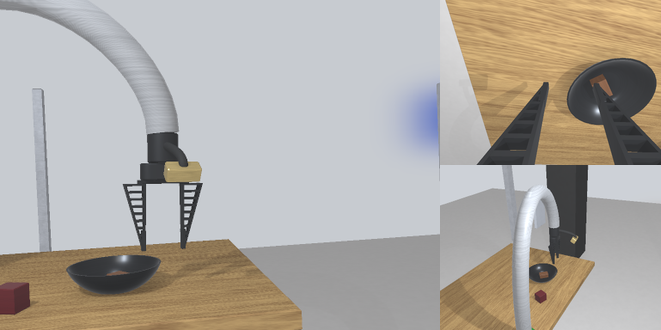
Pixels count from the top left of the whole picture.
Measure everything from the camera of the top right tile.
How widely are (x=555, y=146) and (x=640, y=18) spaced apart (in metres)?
0.414

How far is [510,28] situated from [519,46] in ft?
0.099

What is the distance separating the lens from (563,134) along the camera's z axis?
342 millimetres

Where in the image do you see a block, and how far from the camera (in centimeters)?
(602, 83), 19.3 centimeters

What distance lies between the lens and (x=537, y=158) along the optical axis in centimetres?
44.2

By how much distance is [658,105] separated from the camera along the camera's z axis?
0.811 ft

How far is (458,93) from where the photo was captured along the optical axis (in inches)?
57.18

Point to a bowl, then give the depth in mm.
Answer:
(622, 83), 214 mm

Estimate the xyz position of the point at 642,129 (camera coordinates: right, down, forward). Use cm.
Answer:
(28.1, 14.2, 30.8)

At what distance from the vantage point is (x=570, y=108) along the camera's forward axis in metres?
0.214

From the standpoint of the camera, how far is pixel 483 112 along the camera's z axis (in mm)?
299

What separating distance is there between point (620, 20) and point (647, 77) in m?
0.108

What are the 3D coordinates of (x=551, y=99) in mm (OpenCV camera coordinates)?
(7, 39, 261)

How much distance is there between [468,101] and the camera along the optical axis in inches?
59.86

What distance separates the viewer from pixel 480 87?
25.3 centimetres
